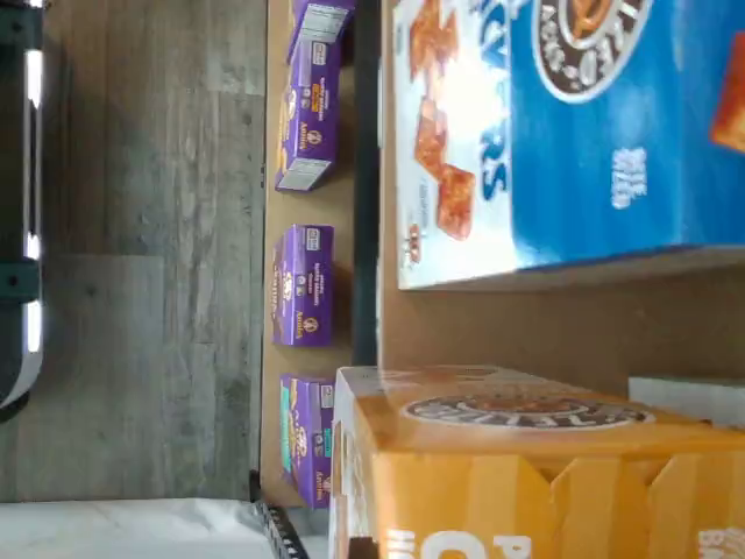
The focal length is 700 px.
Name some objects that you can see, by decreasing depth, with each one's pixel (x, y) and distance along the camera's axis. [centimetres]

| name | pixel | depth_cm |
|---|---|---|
| purple snack box | [310, 107] | 80.6 |
| purple snack box | [306, 404] | 79.4 |
| purple snack box | [302, 292] | 78.9 |
| blue cracker box | [534, 134] | 20.7 |

